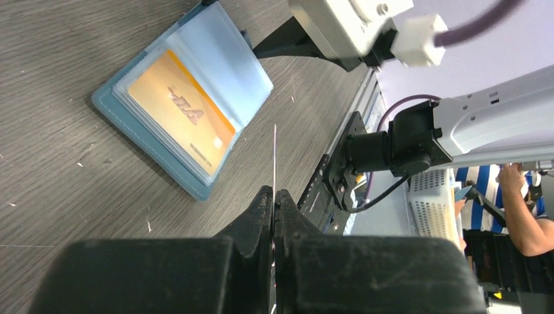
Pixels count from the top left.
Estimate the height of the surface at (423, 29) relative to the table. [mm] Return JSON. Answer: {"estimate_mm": 169}
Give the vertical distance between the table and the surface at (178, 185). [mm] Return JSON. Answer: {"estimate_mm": 0}
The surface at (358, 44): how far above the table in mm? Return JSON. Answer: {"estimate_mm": 143}
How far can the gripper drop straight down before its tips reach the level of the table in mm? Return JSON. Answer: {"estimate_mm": 91}
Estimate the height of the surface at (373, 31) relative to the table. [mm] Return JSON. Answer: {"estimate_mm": 150}
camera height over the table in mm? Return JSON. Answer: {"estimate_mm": 183}
